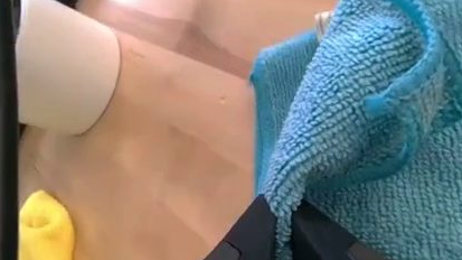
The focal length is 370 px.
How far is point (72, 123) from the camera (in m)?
0.289
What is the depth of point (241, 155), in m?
0.195
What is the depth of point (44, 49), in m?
0.254
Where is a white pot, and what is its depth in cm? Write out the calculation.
Location: (67, 45)
Opposite edges: (65, 6), (71, 133)
Apparent size = sqrt((71 - 65)**2 + (133 - 6)**2) = 127 px
Real size ~ 9.8 cm
Depth = focal length * real size / apparent size = 370 * 9.8 / 127 = 28.6 cm
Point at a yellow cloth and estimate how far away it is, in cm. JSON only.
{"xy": [45, 220], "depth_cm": 27.4}
